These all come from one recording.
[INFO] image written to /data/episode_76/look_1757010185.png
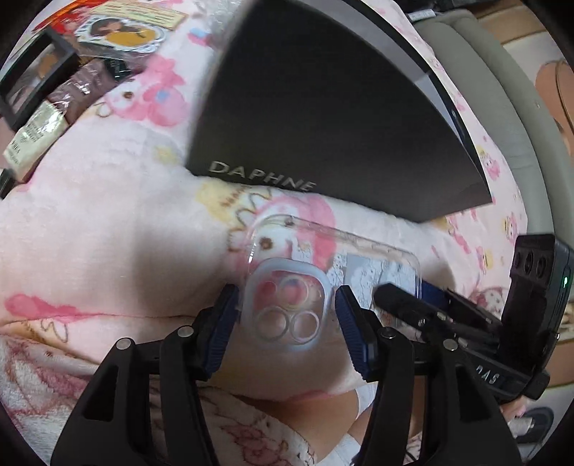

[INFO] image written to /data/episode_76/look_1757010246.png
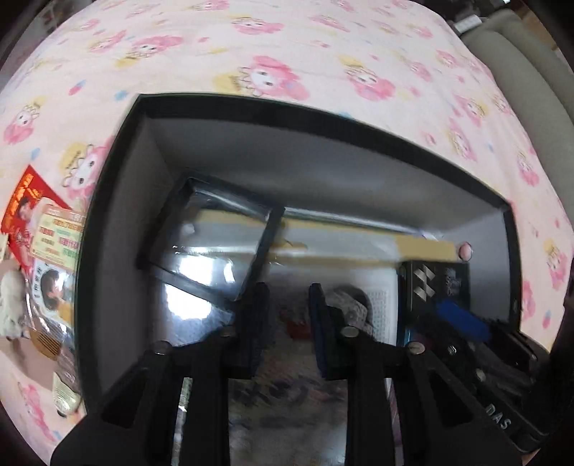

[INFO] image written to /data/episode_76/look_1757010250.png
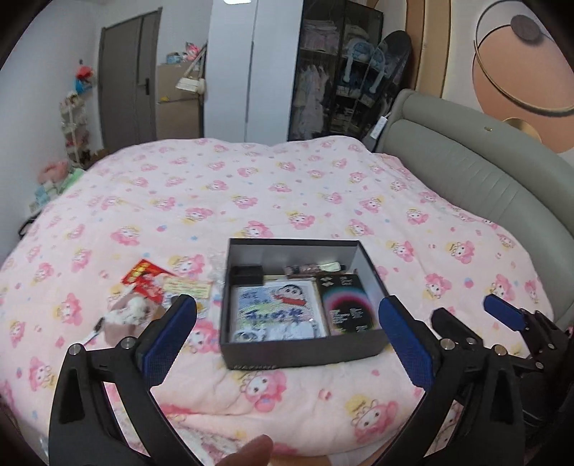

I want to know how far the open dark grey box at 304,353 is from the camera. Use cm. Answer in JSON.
{"answer_cm": 29.6}
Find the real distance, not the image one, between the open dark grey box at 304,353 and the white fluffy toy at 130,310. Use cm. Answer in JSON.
{"answer_cm": 33.3}
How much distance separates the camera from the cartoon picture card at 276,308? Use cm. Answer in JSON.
{"answer_cm": 39.3}
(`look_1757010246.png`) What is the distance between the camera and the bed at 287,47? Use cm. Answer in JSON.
{"answer_cm": 22.1}
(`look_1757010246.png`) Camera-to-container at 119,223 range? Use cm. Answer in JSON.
{"answer_cm": 7.8}
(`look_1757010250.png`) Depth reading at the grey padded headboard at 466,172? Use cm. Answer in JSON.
{"answer_cm": 70.1}
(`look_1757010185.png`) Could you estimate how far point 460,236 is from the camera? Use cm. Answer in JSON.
{"answer_cm": 27.3}
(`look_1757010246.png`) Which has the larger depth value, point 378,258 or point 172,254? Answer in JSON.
{"answer": "point 378,258"}
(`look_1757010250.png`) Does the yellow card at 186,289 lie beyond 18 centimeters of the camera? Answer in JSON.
{"answer": true}
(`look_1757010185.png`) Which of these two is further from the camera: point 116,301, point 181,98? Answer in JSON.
{"answer": "point 181,98"}
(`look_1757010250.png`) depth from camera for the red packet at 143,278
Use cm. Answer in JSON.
{"answer_cm": 41.7}
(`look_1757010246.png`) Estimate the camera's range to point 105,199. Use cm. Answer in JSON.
{"answer_cm": 6.5}
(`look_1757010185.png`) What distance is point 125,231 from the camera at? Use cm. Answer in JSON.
{"answer_cm": 7.8}
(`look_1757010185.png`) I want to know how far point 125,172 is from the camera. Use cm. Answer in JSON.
{"answer_cm": 8.3}
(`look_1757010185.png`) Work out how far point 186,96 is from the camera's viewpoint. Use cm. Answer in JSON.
{"answer_cm": 10.9}
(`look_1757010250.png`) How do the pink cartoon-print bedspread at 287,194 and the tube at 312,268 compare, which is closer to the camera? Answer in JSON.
{"answer": "tube"}
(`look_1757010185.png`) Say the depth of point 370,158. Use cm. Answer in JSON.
{"answer_cm": 11.8}
